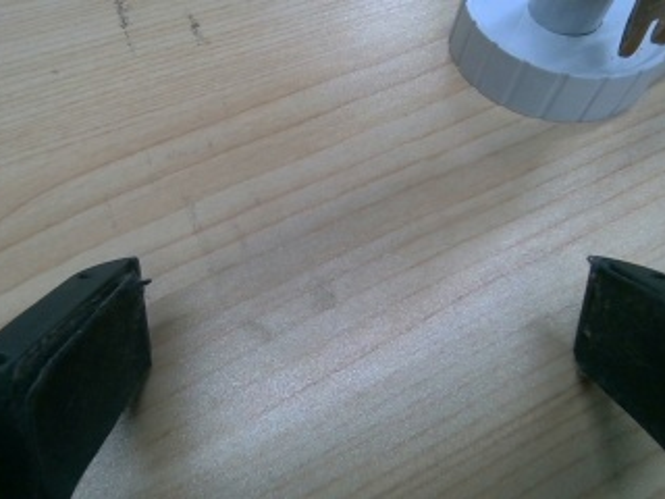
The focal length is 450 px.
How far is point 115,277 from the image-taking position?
0.244 ft

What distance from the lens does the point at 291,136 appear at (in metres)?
0.125

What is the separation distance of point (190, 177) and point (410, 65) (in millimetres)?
75

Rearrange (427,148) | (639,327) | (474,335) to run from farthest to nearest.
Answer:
(427,148) → (474,335) → (639,327)

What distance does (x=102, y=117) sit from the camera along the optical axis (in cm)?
12.7

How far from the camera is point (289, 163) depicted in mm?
121

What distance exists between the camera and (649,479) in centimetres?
8.9

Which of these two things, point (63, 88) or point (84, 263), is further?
point (63, 88)

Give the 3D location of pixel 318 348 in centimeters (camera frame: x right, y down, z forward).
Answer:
(-0.3, 2.2, 9.9)

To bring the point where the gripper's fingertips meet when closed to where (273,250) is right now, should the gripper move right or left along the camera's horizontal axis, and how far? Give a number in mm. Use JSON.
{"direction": "left", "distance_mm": 19}

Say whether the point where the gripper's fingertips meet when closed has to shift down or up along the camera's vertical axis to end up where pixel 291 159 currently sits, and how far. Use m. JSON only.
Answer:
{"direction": "up", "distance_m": 0.032}

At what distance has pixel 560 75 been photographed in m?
0.120

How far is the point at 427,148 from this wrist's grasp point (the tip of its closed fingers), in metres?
0.043

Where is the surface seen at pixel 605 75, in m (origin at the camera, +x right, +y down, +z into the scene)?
(0.071, -0.045, 0.119)

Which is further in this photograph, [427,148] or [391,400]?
[427,148]

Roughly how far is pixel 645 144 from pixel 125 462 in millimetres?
151

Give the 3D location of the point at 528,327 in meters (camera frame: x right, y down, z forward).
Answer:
(0.044, 0.017, 0.103)

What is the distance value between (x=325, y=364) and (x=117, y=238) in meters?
0.060

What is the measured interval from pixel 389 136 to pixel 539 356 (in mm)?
67

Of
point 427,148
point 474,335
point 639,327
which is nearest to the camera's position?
point 639,327

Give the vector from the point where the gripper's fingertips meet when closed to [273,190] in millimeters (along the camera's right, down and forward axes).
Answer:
(-20, -23, 3)

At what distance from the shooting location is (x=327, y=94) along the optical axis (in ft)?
0.436

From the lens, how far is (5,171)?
0.117 metres

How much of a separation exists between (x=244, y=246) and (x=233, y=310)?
0.054 ft

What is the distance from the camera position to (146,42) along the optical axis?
14.1 cm

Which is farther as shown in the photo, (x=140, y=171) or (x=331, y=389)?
(x=140, y=171)

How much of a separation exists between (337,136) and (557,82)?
0.195 ft
